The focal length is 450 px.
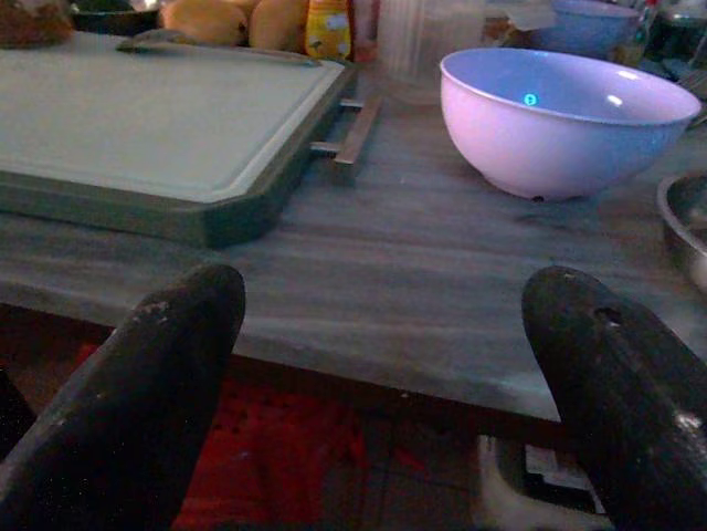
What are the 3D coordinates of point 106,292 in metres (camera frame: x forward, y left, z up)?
(0.183, 0.103, -0.012)

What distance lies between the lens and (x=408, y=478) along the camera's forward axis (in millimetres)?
818

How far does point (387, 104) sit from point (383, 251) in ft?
0.71

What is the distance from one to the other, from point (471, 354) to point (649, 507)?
0.11m

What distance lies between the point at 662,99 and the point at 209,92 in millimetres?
299

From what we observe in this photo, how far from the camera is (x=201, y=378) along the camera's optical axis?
2.94 inches

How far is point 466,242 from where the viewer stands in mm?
231

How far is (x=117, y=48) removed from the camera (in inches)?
15.97

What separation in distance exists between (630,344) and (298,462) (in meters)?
0.46

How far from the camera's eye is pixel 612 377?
0.224ft

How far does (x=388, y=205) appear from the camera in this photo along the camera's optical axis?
253 mm

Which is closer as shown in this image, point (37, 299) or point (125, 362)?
point (125, 362)

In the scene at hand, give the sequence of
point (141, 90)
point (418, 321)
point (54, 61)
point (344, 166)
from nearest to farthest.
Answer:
point (418, 321), point (344, 166), point (141, 90), point (54, 61)

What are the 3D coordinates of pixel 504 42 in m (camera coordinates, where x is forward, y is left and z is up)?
(0.459, -0.150, 0.227)

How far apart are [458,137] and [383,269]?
0.332ft

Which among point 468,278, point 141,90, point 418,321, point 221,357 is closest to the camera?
point 221,357

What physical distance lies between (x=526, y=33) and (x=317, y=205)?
0.37m

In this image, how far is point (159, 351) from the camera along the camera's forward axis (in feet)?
0.21

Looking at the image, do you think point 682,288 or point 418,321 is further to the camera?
point 682,288

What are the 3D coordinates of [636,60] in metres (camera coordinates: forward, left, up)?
(0.495, -0.309, 0.226)

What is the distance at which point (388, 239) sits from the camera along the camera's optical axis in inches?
8.97

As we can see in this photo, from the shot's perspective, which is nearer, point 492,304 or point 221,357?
point 221,357

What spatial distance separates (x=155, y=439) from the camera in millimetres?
62
